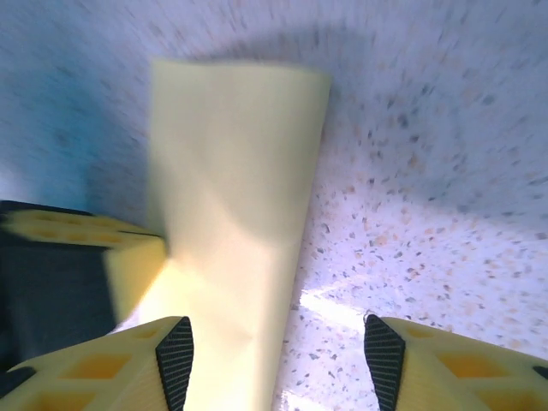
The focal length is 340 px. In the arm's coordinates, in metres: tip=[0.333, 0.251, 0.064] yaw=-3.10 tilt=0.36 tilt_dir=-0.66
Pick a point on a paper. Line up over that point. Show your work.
Paper: at (231, 171)
Spot straight below the gripper: (316, 258)
Gap right in the picture ≈ -0.038 m
Gap up in the picture ≈ 0.038 m
Picture right, in the arm's axes = (cos(yaw), sin(yaw)) = (cos(-3.10), sin(-3.10)) = (-0.999, -0.042)
Picture up, in the arm's axes = (-sin(yaw), cos(yaw)) = (0.042, -0.999)
Move = gap right × picture right + gap up × picture up = -0.038 × (-0.999, -0.042) + 0.038 × (0.042, -0.999) = (0.040, -0.036) m
Target = tip + move = (0.333, 0.251) + (0.040, -0.036) = (0.373, 0.215) m
Length of the move = √(0.040² + (-0.036)²) = 0.054 m
Lined up to begin with (within 0.02 m)? 0.054 ≥ 0.02, so no
